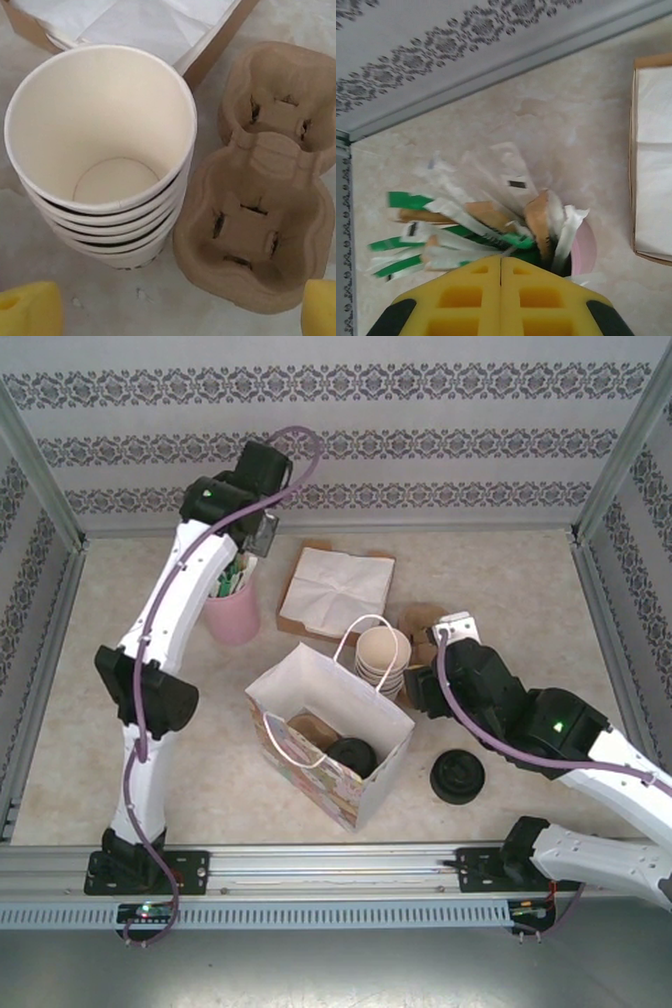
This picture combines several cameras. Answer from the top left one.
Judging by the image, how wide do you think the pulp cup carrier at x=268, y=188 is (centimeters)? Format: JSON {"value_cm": 9.2}
